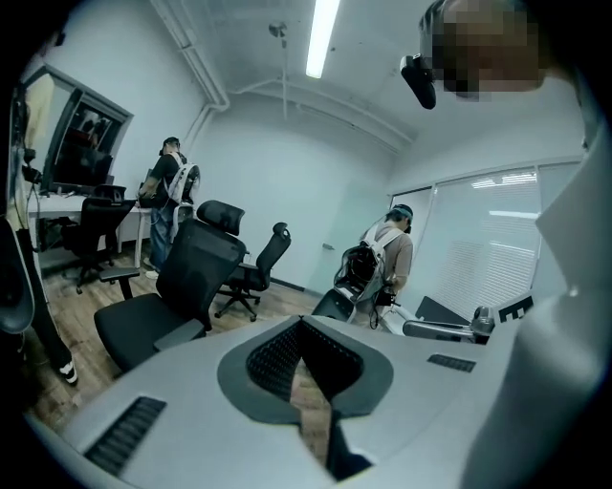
[INFO] closer: the backpack at pixel (382, 260) or the spot at (338, 197): The backpack at pixel (382, 260).
[INFO] the spot at (265, 256) depth (from camera): 1.68 m.
[INFO] distance from camera to the spot at (404, 186): 2.04 m.
[INFO] the spot at (304, 299) depth estimate: 2.50 m.
